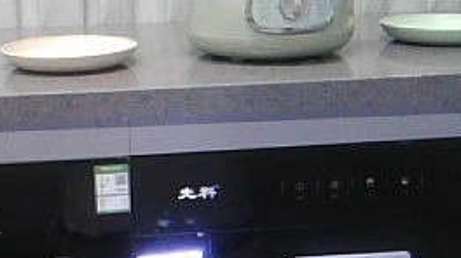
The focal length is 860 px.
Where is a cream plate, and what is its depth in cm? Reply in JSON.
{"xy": [95, 56], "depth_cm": 117.5}
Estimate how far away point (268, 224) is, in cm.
111.1
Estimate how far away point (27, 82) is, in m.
1.139
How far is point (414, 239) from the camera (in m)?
1.179
